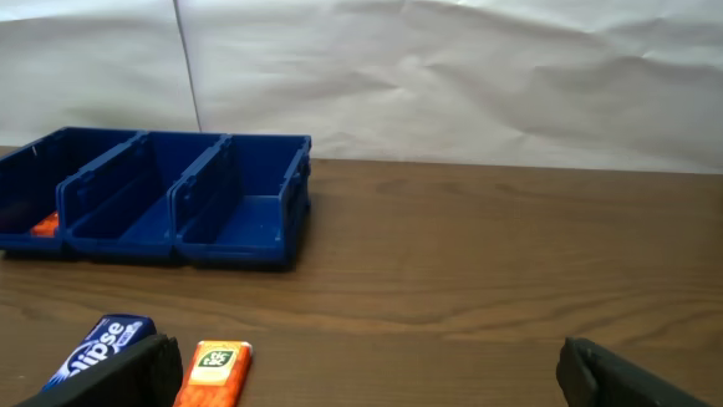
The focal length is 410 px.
**Question:** depth of the white backdrop near (475, 72)
Use inches. No need to be exact. Answer in a sentence.
**Answer:** The photo places the white backdrop near (475, 72) at a depth of 21 inches.

**Question:** From the camera, how far is the surface at (316, 244) (inches)? No need to be exact. Answer in a sentence.
**Answer:** Along the camera's viewing axis, the surface at (316, 244) is 17 inches out.

**Question:** Measure how much further back the surface at (15, 102) is relative to the surface at (332, 281). Use inches. No need to be exact. Answer in a sentence.
**Answer:** Compared with the surface at (332, 281), the surface at (15, 102) is farther from the lens by 10 inches.

**Question:** Depth-wise, the surface at (208, 117) or the surface at (106, 351): which comes first? Answer in a sentence.
**Answer:** Of the surface at (208, 117) and the surface at (106, 351), the lower depth value goes to the surface at (106, 351).

**Question:** Could you estimate how far the surface at (14, 360) is from the camera (inches)? No need to be exact. Answer in a sentence.
**Answer:** The distance between the lens and the surface at (14, 360) is 12 inches.

**Question:** How far are the white backdrop near (475, 72) and the surface at (332, 281) from each other (inches)? No need to be exact. Answer in a sentence.
**Answer:** The 3D distance between the white backdrop near (475, 72) and the surface at (332, 281) comes to 13 inches.

